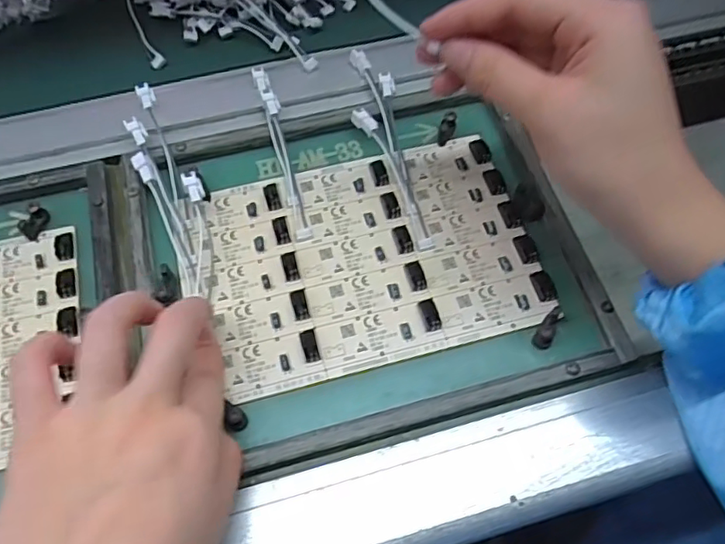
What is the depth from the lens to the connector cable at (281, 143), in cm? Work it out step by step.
Edge pixels: (259, 67), (306, 239)
Real size across the line of sight ~ 10.6 cm
Size in pixels = sqrt((306 - 259)**2 + (239 - 67)**2) = 178 px
Focal length ~ 590 px
Depth = focal length * real size / size in pixels = 590 * 10.6 / 178 = 35.1 cm
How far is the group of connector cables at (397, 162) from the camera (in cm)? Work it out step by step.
Edge pixels: (353, 50), (427, 250)
Real size across the line of sight ~ 12.9 cm
Size in pixels = sqrt((427 - 353)**2 + (250 - 50)**2) = 213 px
Depth = focal length * real size / size in pixels = 590 * 12.9 / 213 = 35.7 cm
